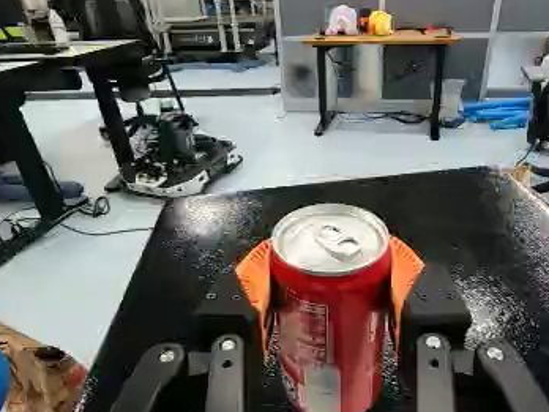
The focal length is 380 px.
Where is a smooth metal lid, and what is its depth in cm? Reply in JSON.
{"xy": [328, 240], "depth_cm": 18.2}
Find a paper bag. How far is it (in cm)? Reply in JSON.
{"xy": [48, 378], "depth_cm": 85.6}
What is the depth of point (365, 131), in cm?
302.8
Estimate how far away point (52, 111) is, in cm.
381.6
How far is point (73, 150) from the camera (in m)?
2.852
